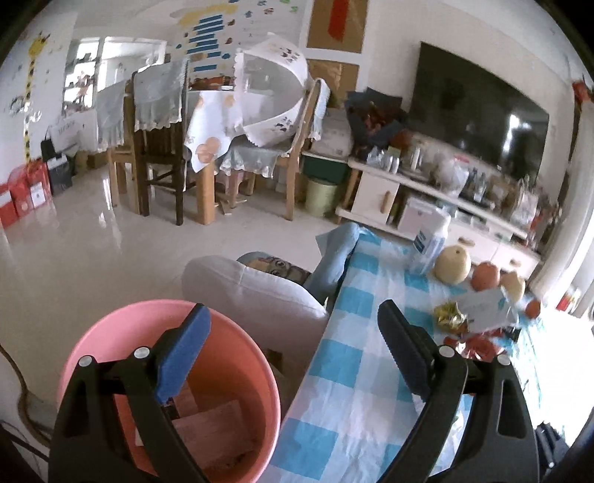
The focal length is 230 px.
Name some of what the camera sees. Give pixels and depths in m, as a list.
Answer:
- pink bin [123,334]: 0.182 m
- white cushion [253,294]: 0.316 m
- TV stand [446,193]: 1.151 m

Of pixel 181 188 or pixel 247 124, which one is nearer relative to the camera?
pixel 247 124

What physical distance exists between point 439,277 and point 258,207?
1359mm

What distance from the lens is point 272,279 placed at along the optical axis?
31.8 centimetres

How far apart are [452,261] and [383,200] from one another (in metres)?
1.022

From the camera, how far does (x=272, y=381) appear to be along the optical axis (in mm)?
159

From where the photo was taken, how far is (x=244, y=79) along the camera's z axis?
88.2 cm

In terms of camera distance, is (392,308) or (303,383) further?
(303,383)

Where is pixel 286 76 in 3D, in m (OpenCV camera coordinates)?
(-0.037, -0.882, 0.976)

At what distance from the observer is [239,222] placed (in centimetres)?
137.4

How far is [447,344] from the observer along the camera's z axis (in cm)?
25.8

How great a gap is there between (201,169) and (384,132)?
42.69 inches

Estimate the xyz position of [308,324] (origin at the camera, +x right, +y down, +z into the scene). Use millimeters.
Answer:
(20, 113, 298)

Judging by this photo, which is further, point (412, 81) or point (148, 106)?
point (412, 81)

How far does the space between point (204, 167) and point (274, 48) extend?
2.458 feet

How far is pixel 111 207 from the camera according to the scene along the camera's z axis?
4.411 feet

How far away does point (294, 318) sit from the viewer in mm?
303

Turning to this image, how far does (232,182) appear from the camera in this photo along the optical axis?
1.544 m
